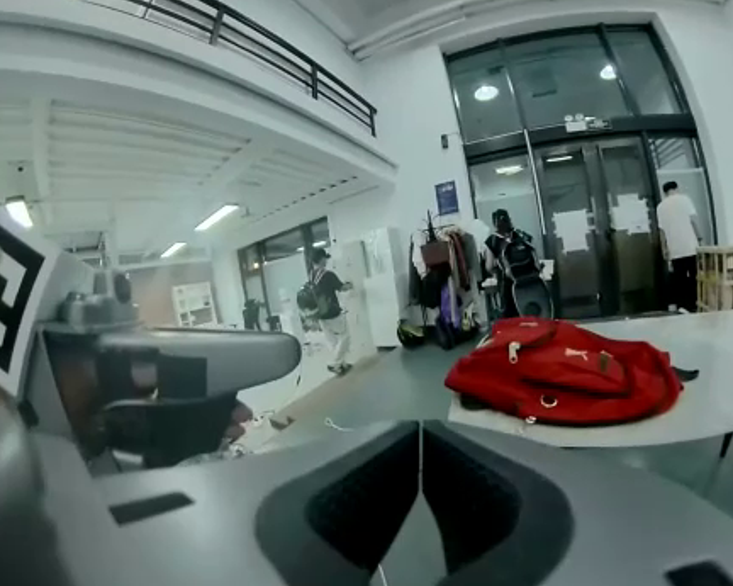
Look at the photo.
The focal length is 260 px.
backpack visible?

yes

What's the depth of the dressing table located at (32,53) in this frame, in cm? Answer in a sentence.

I don't see the dressing table anywhere in the frame.

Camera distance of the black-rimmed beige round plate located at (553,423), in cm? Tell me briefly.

I can't see the black-rimmed beige round plate here.

